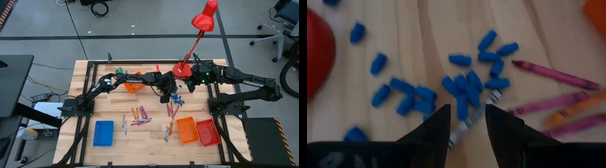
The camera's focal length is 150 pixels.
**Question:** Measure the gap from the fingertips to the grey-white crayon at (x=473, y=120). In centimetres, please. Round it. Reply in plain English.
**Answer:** It's 4 centimeters.

